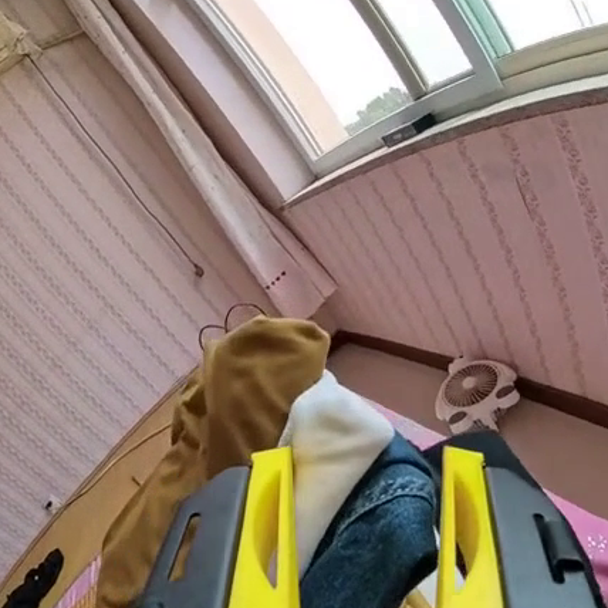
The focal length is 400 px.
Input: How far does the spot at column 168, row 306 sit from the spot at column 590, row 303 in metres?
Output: Approximately 1.85 m.
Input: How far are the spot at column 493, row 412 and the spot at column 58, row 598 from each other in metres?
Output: Approximately 1.56 m.
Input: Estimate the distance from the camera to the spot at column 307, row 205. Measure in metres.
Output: Approximately 1.59 m.
